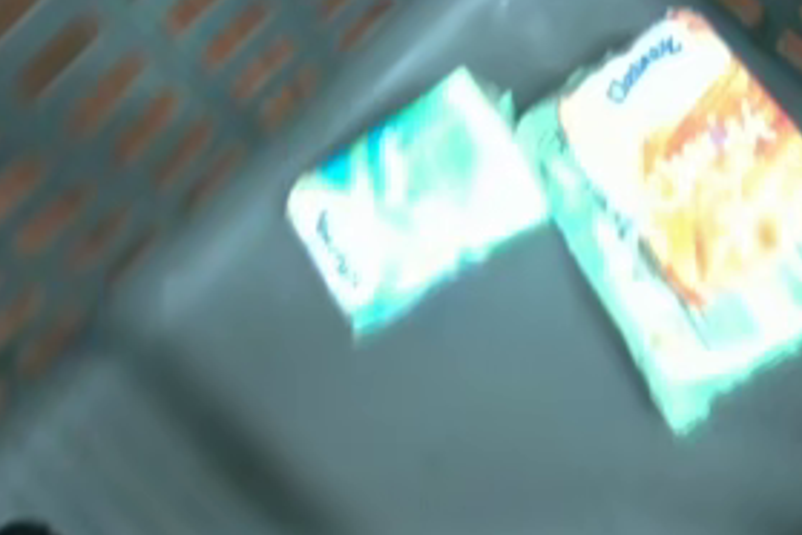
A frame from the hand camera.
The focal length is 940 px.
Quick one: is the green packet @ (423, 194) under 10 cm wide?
yes
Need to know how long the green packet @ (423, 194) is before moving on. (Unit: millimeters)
about 75 mm
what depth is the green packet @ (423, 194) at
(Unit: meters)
about 0.285 m
